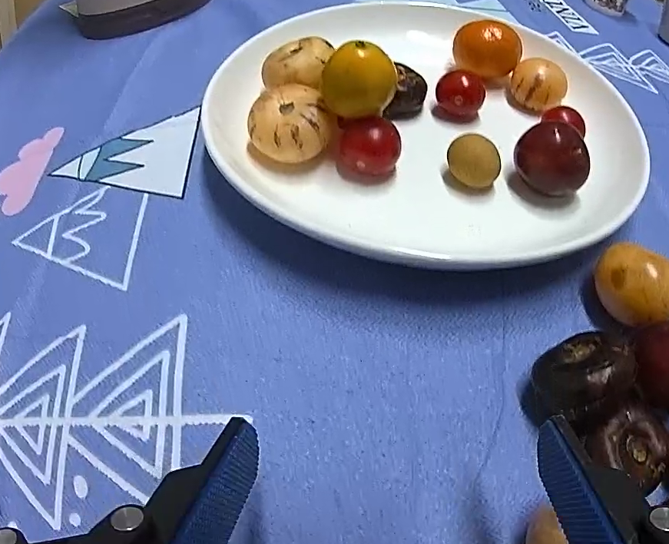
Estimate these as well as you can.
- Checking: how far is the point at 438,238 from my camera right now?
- 21.8 centimeters
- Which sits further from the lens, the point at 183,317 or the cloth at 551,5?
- The cloth at 551,5
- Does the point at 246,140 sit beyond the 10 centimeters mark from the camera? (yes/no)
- Yes
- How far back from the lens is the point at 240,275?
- 21.6 centimeters
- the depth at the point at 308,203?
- 23.1 centimeters
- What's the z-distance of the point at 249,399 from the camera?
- 18.0 centimeters
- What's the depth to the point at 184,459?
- 16.4 centimeters
